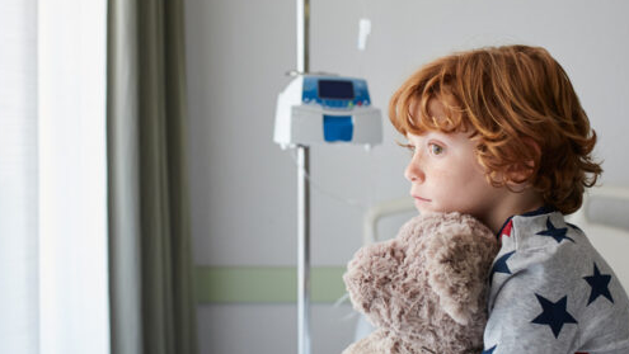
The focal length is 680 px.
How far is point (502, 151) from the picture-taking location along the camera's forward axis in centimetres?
76

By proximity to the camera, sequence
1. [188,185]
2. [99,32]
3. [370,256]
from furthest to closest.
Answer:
[188,185]
[99,32]
[370,256]

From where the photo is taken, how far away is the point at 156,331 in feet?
6.05

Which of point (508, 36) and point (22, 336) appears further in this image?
point (508, 36)

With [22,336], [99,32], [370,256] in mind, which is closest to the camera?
[370,256]

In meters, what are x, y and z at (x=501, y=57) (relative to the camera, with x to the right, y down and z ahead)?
(0.22, -0.14, 0.78)

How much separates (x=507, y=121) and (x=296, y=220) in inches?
64.1

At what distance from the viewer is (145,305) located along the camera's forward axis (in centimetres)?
184

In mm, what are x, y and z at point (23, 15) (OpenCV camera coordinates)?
(-525, -291, 1242)

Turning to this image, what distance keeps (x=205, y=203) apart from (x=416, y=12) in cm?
98

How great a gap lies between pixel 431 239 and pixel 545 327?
149 mm

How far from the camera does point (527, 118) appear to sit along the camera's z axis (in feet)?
2.46

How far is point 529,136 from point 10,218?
92cm

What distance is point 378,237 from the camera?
234cm

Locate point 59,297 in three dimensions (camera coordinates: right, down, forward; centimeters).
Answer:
(-53, 25, 141)

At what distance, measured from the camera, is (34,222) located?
1.27 metres

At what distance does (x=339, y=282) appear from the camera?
2.38 m

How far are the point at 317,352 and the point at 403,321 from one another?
1.75 m

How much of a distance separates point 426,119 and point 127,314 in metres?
1.10

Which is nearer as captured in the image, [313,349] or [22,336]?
[22,336]

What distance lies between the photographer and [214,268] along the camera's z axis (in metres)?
2.35

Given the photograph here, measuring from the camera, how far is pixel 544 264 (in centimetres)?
70

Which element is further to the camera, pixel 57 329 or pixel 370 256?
pixel 57 329
